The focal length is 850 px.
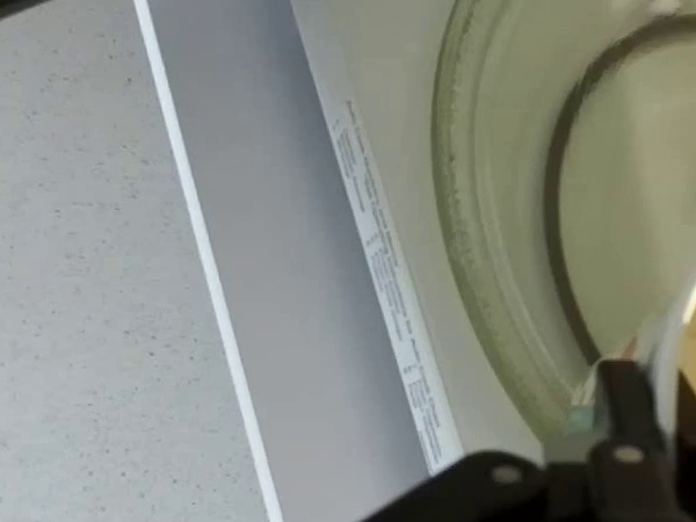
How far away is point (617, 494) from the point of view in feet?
0.36

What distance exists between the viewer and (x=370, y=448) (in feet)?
0.93

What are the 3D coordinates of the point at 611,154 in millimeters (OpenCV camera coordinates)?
(90, -37, 285)

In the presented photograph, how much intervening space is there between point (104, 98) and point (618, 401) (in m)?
0.79

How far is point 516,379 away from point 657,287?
2.44 inches

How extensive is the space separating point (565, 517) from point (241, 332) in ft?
0.61

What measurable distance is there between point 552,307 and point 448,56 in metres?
0.09

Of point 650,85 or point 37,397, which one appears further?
point 37,397

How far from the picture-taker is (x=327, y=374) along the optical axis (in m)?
0.29

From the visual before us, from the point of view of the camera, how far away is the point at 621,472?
116 millimetres

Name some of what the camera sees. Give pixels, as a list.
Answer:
- glass turntable [500, 289]

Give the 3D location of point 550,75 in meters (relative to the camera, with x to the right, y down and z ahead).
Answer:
(0.069, -0.063, 0.288)

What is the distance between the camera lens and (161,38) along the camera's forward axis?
1.019ft

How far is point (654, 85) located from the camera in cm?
29.8

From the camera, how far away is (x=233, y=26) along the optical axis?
316 mm

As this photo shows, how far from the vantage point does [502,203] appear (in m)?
0.27

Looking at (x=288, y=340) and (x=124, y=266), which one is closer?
(x=288, y=340)

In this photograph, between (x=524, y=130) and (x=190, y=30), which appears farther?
(x=190, y=30)
